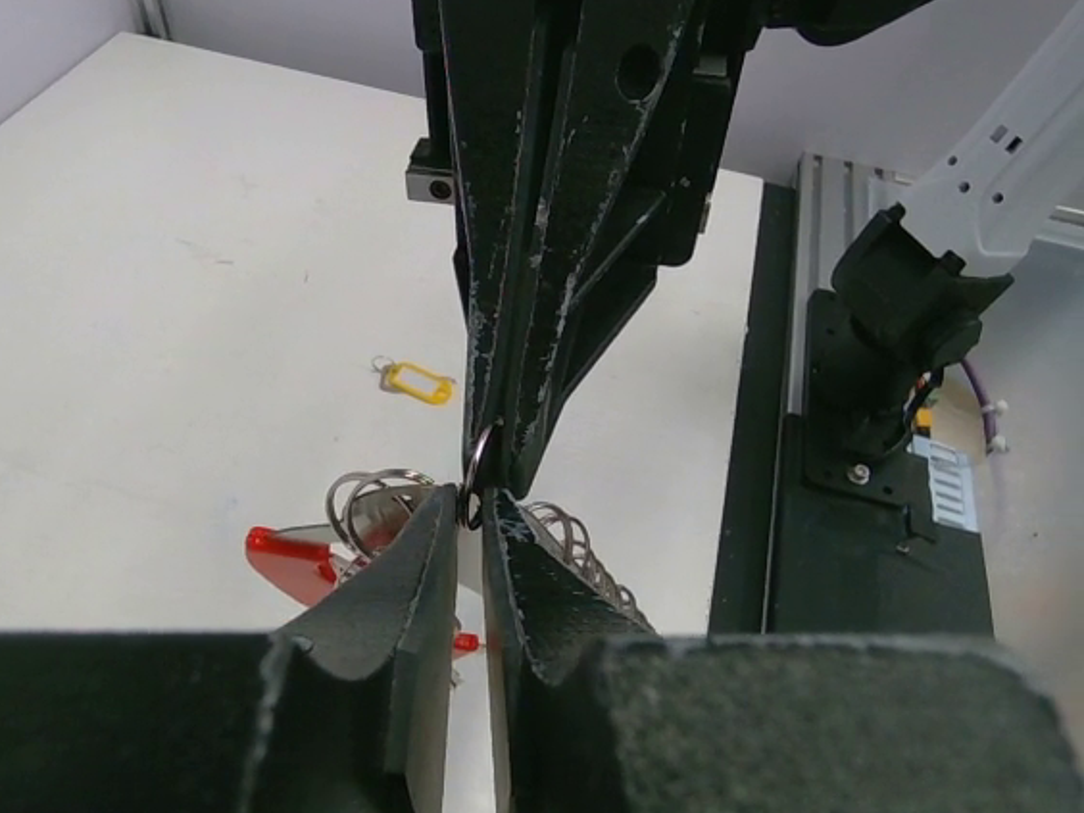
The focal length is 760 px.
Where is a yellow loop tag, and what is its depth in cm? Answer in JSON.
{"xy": [408, 379], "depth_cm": 54.5}
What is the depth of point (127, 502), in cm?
47.1
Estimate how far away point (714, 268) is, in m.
0.643
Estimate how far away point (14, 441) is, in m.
0.491
